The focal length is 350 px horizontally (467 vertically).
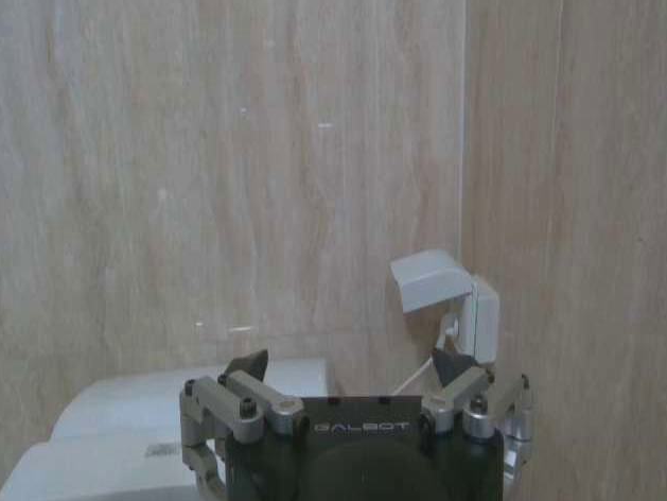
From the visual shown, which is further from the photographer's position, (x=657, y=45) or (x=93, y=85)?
(x=93, y=85)

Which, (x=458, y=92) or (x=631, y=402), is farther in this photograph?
(x=458, y=92)

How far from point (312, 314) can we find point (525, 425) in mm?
509

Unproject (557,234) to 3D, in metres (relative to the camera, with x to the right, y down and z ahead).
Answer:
(0.244, -0.013, 0.370)

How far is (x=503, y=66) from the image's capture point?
47.0 cm

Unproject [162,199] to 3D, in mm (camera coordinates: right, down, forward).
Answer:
(-298, -67, 605)

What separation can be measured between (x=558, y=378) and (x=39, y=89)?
81.6cm

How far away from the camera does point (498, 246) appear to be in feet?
1.62

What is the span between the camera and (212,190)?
60.8cm

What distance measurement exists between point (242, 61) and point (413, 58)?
289 millimetres

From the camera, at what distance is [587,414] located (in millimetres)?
331

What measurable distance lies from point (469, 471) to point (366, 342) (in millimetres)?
541

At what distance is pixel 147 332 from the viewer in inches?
24.90

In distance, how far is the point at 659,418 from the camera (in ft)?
0.86

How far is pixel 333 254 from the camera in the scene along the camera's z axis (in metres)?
0.63

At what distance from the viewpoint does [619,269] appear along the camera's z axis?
0.29 meters

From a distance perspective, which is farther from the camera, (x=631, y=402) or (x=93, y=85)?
(x=93, y=85)
